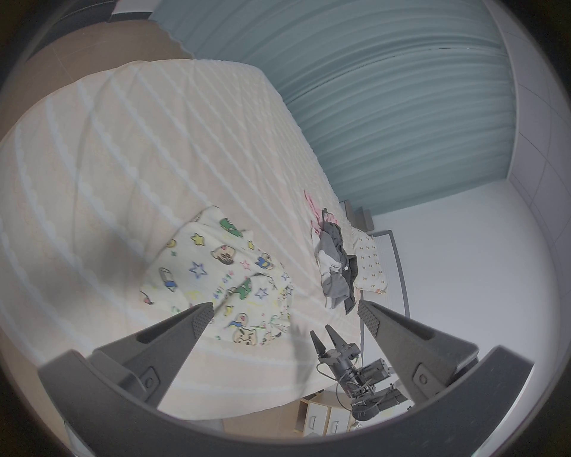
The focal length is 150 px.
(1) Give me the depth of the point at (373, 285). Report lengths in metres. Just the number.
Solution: 1.26
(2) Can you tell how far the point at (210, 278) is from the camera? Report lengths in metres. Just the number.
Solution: 0.22
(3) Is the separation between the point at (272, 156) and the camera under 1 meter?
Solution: yes
